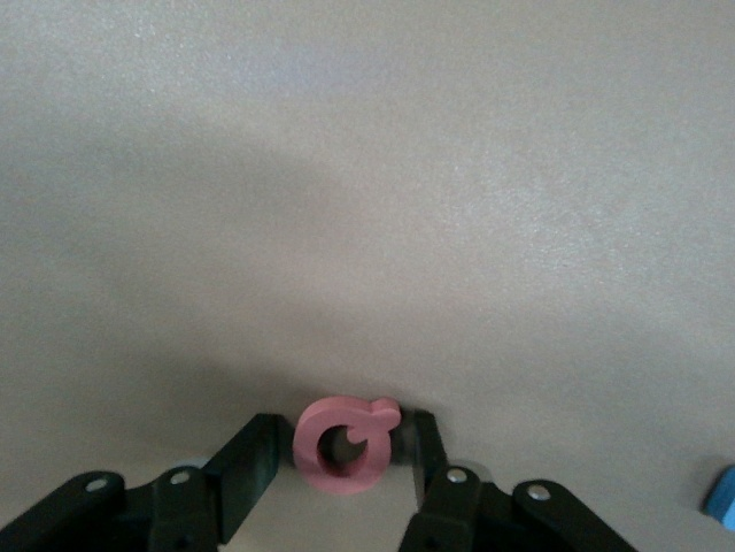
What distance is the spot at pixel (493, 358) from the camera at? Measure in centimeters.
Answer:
15.1 cm
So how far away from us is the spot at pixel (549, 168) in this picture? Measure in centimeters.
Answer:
14.0 cm
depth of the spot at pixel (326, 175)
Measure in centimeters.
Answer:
13.7 cm
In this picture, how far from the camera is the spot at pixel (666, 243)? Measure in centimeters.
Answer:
14.7 cm
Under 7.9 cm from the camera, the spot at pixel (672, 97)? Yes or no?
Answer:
no
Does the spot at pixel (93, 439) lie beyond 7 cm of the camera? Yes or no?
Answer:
yes
